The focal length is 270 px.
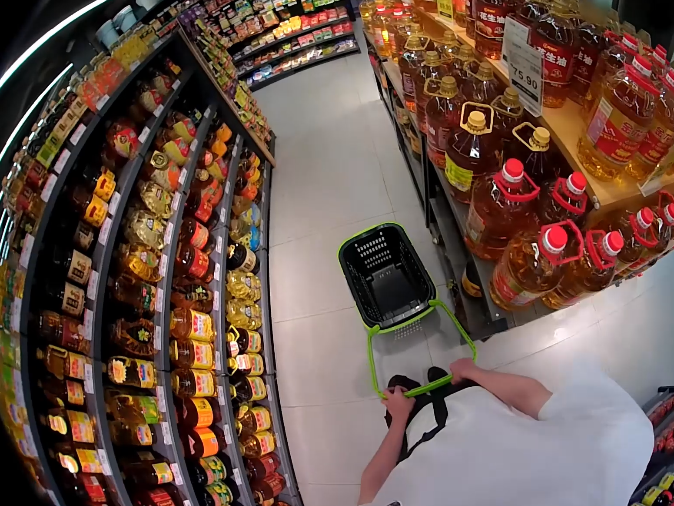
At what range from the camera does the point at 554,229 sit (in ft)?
1.21

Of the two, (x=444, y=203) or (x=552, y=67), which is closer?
(x=552, y=67)

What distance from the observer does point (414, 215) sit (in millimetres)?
1815

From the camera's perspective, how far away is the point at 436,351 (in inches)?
56.40

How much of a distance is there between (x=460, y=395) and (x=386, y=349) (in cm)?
103.6

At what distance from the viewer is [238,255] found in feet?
5.65

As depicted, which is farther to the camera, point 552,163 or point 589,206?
point 552,163

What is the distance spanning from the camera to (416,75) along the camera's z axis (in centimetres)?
78.6

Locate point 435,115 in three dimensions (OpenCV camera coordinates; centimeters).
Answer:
(29.8, -43.3, 71.4)

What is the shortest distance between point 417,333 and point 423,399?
940 millimetres

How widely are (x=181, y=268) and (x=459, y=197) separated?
1354 millimetres

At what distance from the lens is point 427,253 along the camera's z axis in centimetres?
165.5

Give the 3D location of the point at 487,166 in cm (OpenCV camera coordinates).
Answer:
(40.7, -23.8, 61.7)

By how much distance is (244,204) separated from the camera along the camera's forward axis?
189.5 centimetres

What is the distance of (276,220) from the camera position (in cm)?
227.4

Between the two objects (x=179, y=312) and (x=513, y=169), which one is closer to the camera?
(x=513, y=169)

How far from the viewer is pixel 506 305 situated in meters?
0.64

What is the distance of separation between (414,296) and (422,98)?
114.5 cm

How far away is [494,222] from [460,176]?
0.19 m

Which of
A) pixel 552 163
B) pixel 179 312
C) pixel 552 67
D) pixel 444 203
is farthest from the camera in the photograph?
pixel 444 203

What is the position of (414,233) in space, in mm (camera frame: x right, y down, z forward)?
(529, -135, 1776)

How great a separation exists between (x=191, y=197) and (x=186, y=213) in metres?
0.11

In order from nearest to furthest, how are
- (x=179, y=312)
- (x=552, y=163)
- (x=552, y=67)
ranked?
(x=552, y=67) → (x=552, y=163) → (x=179, y=312)
